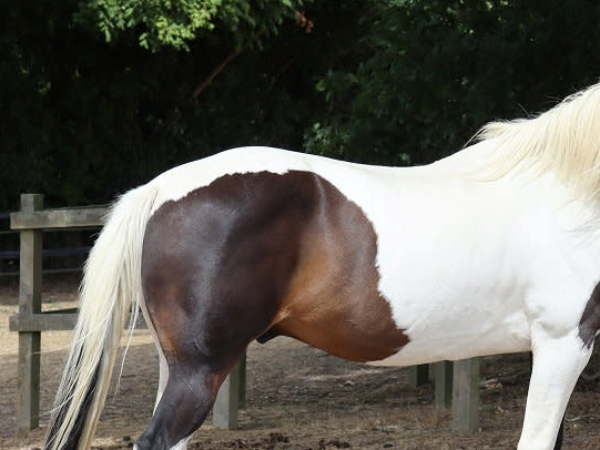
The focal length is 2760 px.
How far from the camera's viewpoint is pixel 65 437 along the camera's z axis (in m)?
9.59

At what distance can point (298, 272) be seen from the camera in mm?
9950

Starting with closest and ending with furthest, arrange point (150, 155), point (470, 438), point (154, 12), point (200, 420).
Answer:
point (200, 420), point (470, 438), point (154, 12), point (150, 155)

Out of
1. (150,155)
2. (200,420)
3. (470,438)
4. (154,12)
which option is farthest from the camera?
(150,155)

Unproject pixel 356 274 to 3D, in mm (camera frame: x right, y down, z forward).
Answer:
(206, 180, 10029)

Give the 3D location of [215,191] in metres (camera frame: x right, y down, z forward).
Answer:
(-0.30, -0.12, 9.76)

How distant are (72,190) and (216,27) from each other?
3.84m

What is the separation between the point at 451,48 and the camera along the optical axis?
68.0 ft

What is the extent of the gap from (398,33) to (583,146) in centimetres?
1120

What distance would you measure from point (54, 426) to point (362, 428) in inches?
358

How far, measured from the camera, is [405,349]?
10328mm

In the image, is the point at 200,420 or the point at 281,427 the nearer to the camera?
the point at 200,420

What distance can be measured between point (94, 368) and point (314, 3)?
40268 mm

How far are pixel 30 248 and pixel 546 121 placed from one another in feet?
27.4

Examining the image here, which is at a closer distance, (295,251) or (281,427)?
(295,251)

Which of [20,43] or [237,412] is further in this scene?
[20,43]

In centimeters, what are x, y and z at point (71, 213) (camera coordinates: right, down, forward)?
(-148, -7, 1794)

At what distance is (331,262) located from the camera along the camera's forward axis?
1000 centimetres

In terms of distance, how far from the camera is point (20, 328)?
18.8 metres

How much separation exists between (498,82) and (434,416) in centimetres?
266

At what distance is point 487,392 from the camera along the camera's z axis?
71.1 ft

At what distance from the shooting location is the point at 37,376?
19.3 m

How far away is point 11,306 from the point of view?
41.0 metres
